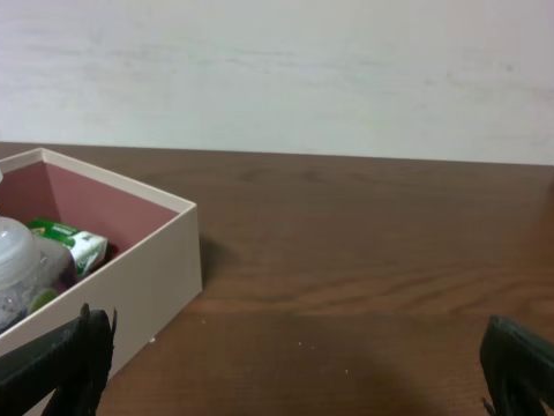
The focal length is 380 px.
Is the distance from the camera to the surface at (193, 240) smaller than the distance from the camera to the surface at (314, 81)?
yes
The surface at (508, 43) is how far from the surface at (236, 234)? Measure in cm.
I get 50.0 cm.
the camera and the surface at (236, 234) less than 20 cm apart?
no
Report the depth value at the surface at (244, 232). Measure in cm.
Maybe 42.8 cm.
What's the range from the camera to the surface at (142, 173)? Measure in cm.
53.9 cm.
